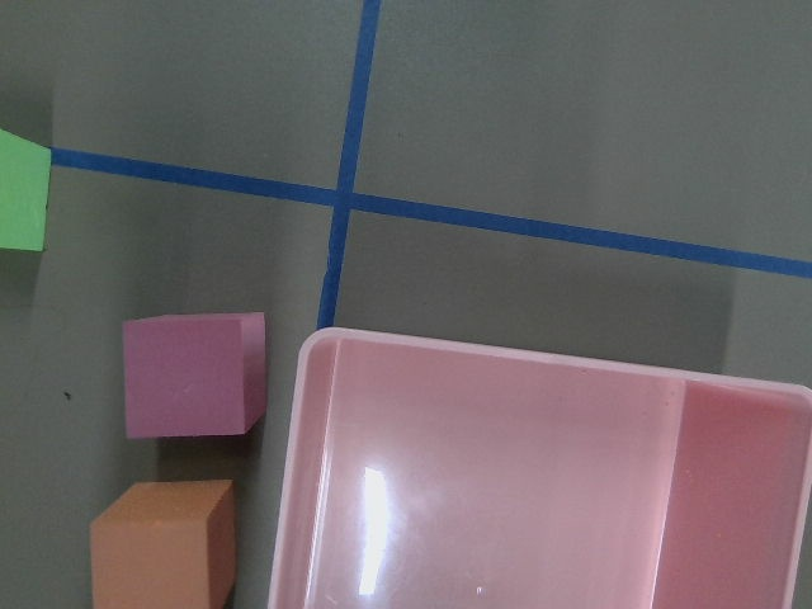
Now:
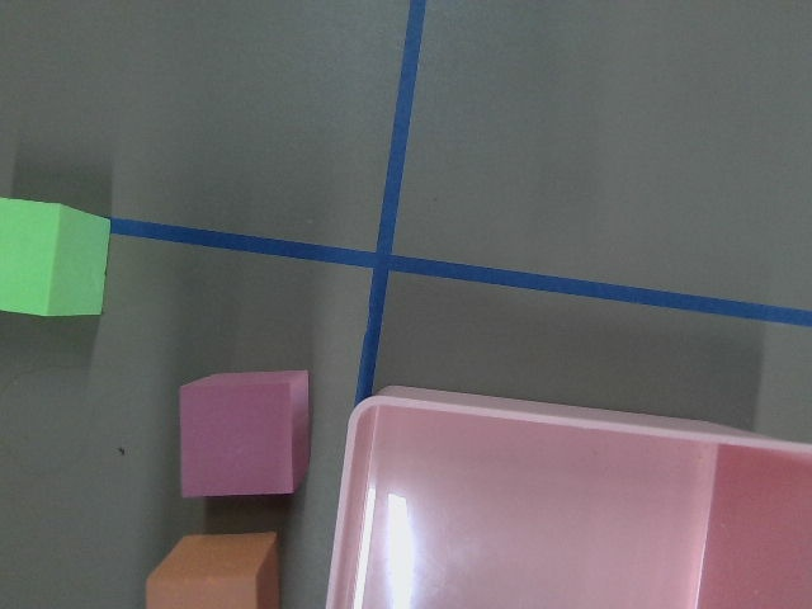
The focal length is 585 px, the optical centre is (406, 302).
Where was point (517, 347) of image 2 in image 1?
[482, 290]
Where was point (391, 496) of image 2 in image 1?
[351, 440]
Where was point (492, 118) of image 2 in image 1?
[460, 49]
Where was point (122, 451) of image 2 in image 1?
[68, 395]
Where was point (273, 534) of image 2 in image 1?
[228, 482]
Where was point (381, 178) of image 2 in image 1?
[342, 110]
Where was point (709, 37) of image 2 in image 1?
out of view
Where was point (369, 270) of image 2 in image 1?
[330, 209]
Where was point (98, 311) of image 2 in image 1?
[39, 247]
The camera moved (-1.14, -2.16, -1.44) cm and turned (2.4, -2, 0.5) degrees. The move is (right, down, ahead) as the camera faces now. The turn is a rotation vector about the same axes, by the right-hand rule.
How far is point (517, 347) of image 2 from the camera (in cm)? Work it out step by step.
Match in image 1: (482, 290)
Lens distortion: small
Corrected for the turn = (482, 290) rotated by (-2.4, 2, -0.5) degrees = (503, 314)
Shift in y = 314 − 347 = -33 px
Pixels from centre = 314 − 302 = 12 px
Depth = (focal length × move down − pixels from centre × move ahead) ÷ shift = (585 × (-2.16) − 12 × (-1.44)) ÷ (-33) = (-1263.6 − (-17.28)) ÷ (-33) = -1246.32 ÷ (-33) = 37.8 cm
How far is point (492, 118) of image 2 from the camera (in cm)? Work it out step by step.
Match in image 1: (460, 49)
Lens distortion: small
Corrected for the turn = (460, 49) rotated by (-2.4, 2, -0.5) degrees = (477, 76)
Shift in y = 76 − 118 = -42 px
Pixels from centre = 76 − 302 = -226 px
Depth = (focal length × move down − pixels from centre × move ahead) ÷ shift = (585 × (-2.16) − (-226) × (-1.44)) ÷ (-42) = (-1263.6 − 325.44) ÷ (-42) = -1589.04 ÷ (-42) = 37.8 cm
